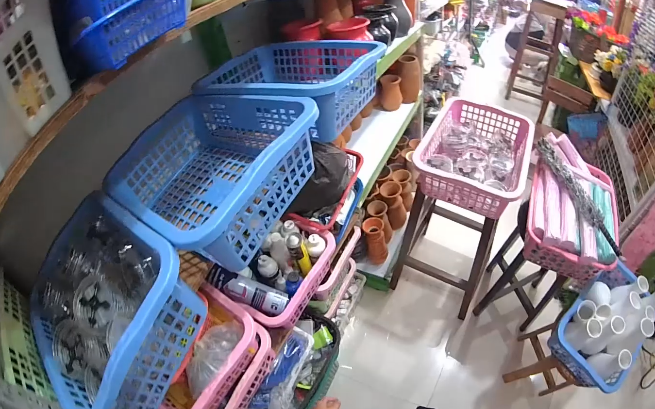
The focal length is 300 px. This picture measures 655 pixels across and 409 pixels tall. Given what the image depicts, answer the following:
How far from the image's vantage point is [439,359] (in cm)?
118.1

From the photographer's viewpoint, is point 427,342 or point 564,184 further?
point 427,342

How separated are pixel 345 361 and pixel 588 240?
1.19m

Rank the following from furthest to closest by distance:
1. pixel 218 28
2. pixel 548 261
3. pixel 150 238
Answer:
pixel 218 28, pixel 548 261, pixel 150 238

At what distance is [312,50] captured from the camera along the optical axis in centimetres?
73.5

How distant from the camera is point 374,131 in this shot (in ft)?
4.31

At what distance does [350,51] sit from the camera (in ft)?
2.26

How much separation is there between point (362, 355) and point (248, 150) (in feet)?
3.75

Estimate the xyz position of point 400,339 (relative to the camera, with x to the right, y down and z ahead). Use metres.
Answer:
(0.342, 0.663, 1.320)

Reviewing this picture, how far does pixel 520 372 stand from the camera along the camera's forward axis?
3.060 ft

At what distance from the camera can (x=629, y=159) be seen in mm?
815

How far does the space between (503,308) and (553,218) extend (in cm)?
81.8

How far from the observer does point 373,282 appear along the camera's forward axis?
143.7 centimetres

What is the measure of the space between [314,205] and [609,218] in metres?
0.92

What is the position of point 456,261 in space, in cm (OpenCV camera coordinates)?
(68.2, 30.4, 145.4)

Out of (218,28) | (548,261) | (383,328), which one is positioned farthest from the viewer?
(383,328)

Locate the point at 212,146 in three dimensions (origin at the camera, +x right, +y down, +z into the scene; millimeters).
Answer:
(-288, -143, 690)

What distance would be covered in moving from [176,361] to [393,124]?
127.2cm

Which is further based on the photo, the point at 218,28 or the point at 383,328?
the point at 383,328

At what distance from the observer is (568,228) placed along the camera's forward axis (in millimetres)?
586

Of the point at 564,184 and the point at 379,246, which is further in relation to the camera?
the point at 379,246

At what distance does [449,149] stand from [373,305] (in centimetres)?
89.9

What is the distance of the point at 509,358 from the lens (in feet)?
3.46
